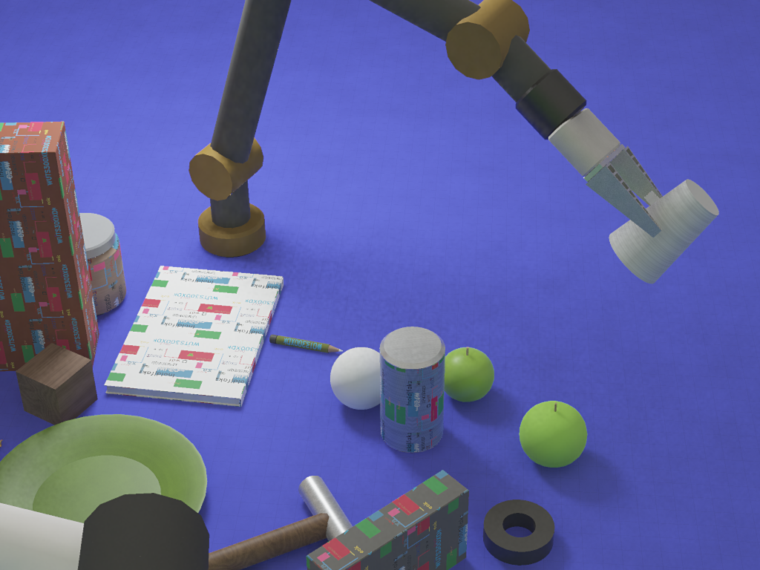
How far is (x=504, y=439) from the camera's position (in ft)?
4.847

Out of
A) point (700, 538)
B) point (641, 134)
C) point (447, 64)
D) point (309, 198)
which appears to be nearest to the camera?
point (700, 538)

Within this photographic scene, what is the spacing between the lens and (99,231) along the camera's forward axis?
1.619 m

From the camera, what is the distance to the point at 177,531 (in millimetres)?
780

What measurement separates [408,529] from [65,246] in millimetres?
491

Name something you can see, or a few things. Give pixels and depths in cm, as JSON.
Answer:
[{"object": "pen", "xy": [303, 344], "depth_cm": 159.3}, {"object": "cup", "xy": [675, 235], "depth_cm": 140.8}]

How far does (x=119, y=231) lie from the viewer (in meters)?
1.791

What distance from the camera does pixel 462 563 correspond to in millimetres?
1340

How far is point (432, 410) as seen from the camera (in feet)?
4.689

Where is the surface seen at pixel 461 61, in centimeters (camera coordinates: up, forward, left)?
(22.9, 144.0, -8.3)

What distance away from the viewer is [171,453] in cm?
144.5

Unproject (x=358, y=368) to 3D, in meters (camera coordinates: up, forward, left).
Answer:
(-0.088, 1.475, 0.023)

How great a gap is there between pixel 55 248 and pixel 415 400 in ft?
1.349

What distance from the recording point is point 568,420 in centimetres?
141.1

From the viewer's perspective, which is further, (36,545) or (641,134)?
(641,134)

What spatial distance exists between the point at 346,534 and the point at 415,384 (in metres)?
0.206

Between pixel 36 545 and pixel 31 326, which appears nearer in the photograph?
pixel 36 545

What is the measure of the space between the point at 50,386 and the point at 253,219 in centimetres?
38.7
